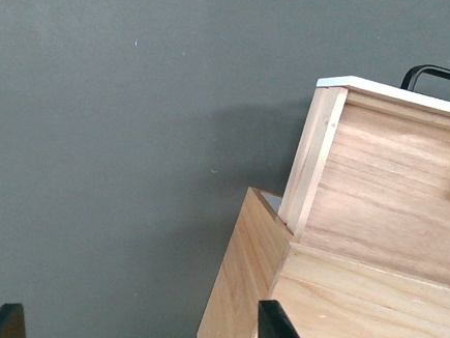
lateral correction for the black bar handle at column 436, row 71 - right
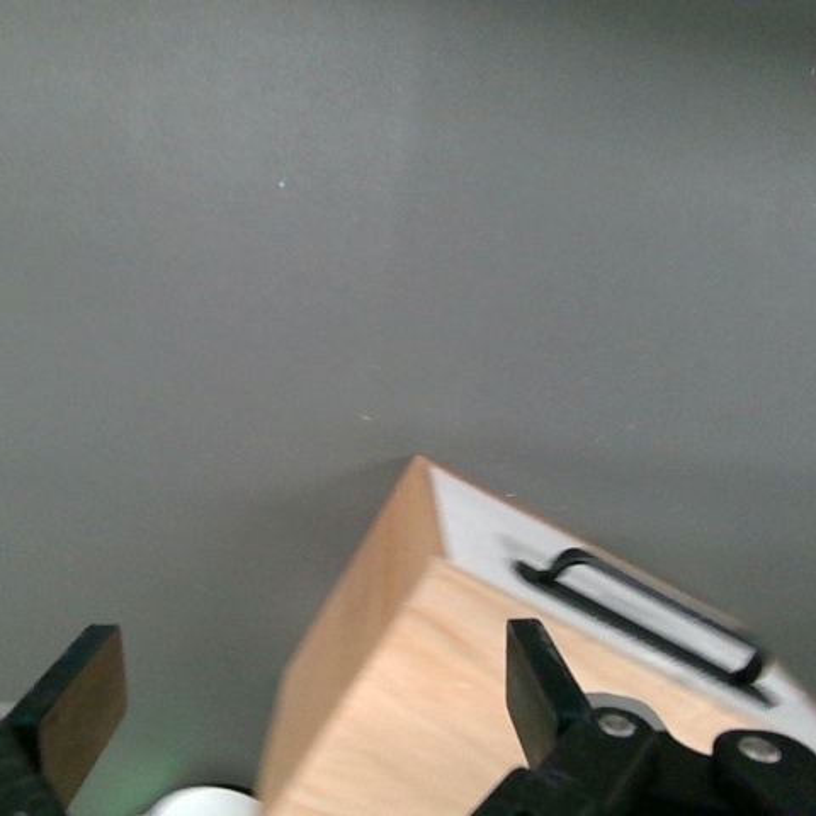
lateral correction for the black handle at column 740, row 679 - right
